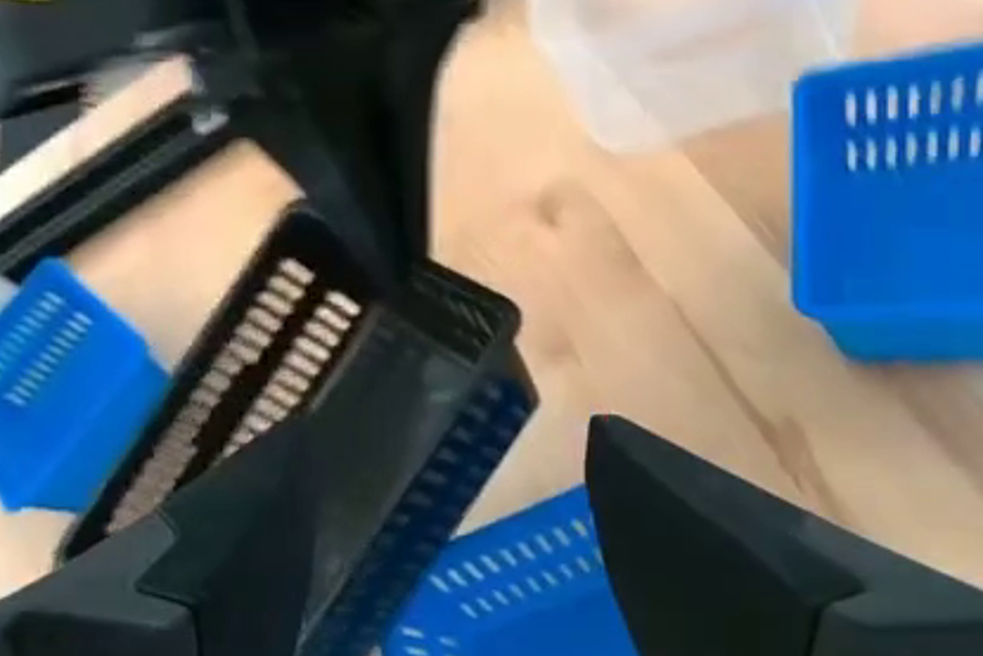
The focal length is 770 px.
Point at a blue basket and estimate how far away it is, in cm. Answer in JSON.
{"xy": [962, 143], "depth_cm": 30.1}
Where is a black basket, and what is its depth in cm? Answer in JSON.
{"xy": [290, 328], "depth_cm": 22.6}
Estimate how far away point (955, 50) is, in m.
0.278
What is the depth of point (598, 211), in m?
0.388
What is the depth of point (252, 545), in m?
0.071
